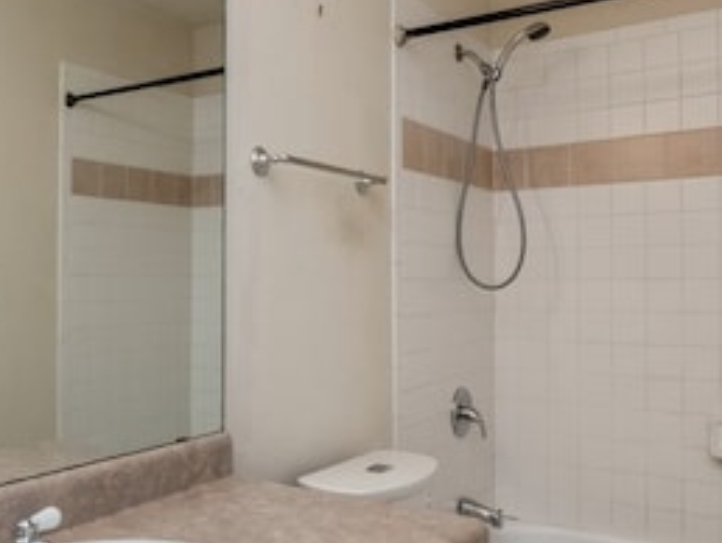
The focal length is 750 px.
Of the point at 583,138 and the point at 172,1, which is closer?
the point at 172,1

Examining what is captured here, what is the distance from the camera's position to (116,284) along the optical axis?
4.31ft

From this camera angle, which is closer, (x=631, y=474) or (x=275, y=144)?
(x=275, y=144)

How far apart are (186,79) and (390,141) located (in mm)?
778

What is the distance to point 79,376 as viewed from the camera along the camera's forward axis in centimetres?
123

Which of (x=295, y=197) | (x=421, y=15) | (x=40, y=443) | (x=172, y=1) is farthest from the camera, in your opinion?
(x=421, y=15)

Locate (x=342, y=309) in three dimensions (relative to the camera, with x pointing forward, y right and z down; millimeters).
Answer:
(1864, -56, 94)

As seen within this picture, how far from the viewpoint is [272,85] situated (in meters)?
1.63

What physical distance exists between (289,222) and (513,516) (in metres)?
1.51

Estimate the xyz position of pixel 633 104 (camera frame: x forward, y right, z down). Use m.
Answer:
(2.52, 0.87, -0.54)

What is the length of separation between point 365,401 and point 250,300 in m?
0.53

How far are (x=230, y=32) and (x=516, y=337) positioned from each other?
1592 millimetres

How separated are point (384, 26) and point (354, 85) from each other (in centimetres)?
26

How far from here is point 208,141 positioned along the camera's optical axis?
4.83ft

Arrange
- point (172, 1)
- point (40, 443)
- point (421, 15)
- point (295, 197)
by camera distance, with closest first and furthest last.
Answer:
point (40, 443), point (172, 1), point (295, 197), point (421, 15)

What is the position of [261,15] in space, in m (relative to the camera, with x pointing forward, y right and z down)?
(1.60, -0.22, -0.55)

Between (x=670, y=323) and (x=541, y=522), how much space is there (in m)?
0.79

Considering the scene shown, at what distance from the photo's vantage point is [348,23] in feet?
6.27

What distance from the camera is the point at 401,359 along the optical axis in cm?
211

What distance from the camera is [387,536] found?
1.13 m

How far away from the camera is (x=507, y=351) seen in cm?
269

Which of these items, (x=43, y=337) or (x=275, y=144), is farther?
(x=275, y=144)

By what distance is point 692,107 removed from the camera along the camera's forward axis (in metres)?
2.44
